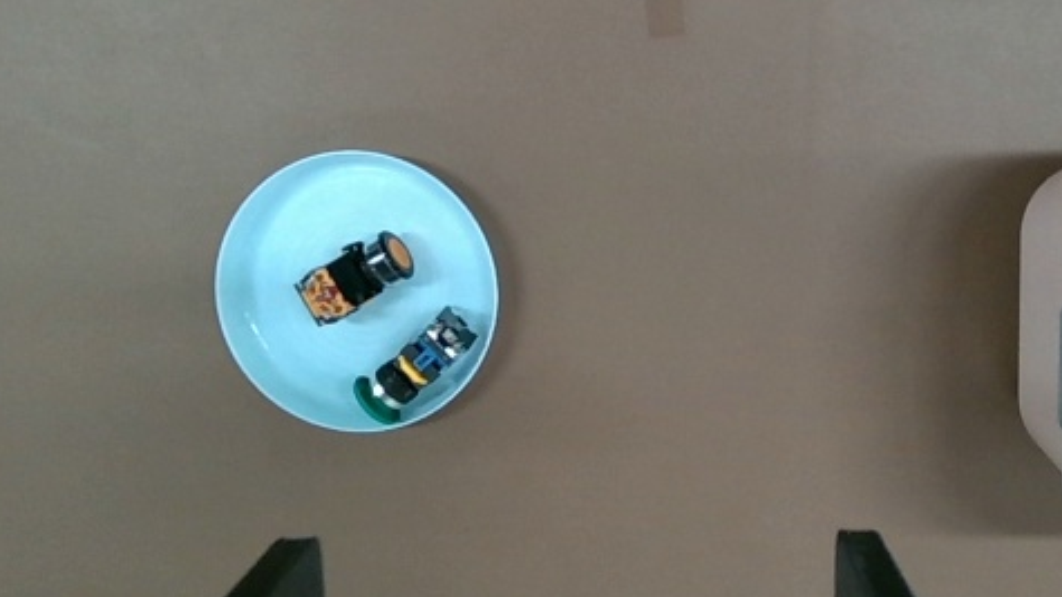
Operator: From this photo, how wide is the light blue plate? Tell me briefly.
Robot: Measured across, the light blue plate comes to 183 millimeters.
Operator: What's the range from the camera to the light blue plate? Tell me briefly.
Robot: From the lens, the light blue plate is about 566 millimeters away.
